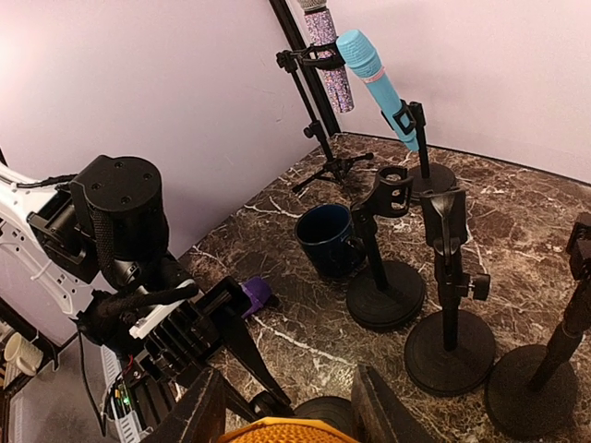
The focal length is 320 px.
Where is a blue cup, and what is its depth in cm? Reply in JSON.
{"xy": [342, 254], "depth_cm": 45.1}
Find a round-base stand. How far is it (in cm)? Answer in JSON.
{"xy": [441, 373], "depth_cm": 29.2}
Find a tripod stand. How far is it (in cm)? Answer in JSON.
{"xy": [335, 170], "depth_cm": 62.5}
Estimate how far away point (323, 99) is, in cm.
86.3
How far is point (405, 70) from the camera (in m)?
0.591
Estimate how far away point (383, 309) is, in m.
0.389
